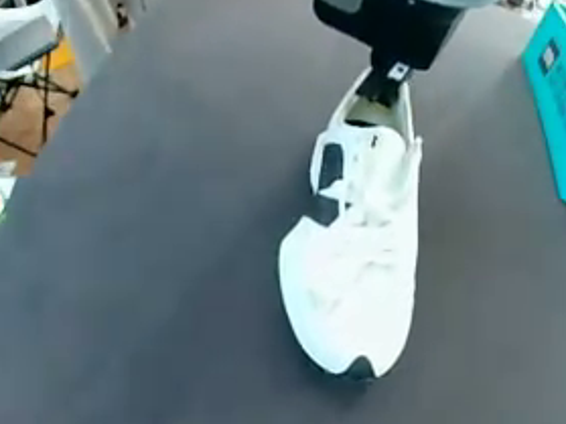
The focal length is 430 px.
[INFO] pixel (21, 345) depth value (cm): 33
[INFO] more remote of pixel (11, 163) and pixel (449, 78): pixel (11, 163)
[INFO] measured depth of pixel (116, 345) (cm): 34
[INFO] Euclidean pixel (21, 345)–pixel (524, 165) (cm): 61
